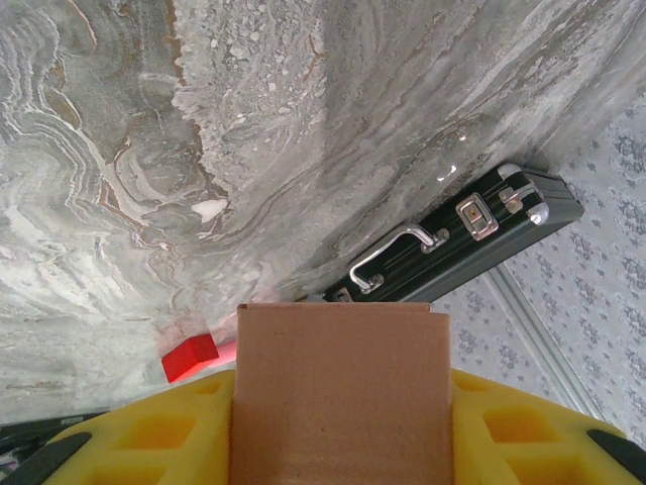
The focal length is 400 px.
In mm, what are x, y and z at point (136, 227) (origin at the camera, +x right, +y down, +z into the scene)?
(-93, -7, 193)

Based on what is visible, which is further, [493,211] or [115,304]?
[493,211]

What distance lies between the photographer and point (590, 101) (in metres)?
0.33

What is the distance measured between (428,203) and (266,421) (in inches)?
13.10

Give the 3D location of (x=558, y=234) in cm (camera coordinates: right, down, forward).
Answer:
(37.9, -1.3, 64.5)

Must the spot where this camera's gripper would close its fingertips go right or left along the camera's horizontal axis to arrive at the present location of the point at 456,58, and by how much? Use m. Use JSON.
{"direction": "right", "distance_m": 0.060}

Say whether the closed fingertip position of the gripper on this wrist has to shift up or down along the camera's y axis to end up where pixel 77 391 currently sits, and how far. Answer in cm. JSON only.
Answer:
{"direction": "down", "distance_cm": 11.8}

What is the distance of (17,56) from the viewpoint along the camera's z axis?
0.327 ft

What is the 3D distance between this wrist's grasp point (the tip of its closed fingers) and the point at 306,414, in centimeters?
2.1

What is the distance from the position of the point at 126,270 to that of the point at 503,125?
273mm

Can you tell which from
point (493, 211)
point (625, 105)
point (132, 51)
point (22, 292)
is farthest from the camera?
point (625, 105)

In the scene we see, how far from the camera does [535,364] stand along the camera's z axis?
813mm

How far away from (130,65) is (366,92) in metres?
0.10

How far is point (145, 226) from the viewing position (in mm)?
196

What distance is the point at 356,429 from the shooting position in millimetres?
72

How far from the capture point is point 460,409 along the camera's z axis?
0.231ft

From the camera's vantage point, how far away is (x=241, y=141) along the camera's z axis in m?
0.17

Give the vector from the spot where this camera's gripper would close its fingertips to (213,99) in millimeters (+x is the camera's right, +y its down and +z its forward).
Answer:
(-43, -87, 49)

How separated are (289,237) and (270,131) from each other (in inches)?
5.10

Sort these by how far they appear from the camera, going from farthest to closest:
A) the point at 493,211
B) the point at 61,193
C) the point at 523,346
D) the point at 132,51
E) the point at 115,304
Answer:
the point at 523,346
the point at 493,211
the point at 115,304
the point at 61,193
the point at 132,51

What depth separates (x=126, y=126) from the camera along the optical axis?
0.14 m

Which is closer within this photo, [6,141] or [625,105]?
[6,141]

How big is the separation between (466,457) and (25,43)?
0.13 metres

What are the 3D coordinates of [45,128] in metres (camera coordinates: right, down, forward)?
(-0.087, -0.035, 0.121)

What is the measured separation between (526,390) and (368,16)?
2.797 feet

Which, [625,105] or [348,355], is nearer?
[348,355]

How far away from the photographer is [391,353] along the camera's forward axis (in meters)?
0.07
